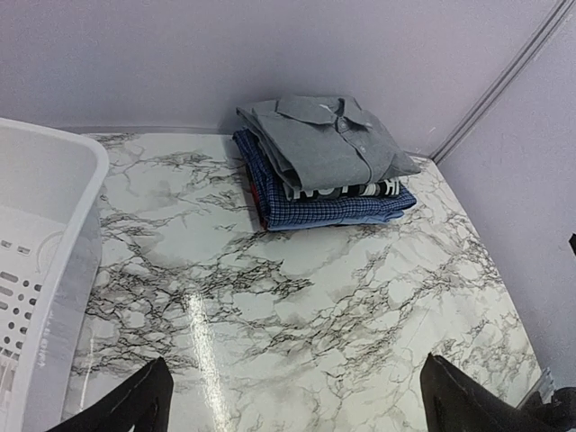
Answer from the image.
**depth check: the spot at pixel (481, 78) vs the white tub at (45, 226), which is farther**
the spot at pixel (481, 78)

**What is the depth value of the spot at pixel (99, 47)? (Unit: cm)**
About 35.3 cm.

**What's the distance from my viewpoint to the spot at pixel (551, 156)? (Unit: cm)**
Its depth is about 56.8 cm.

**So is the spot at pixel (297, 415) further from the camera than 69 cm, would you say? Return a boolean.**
False

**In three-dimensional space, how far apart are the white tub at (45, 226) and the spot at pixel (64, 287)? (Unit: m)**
My estimate is 0.193 m.

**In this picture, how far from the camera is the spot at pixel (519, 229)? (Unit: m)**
0.664 m.

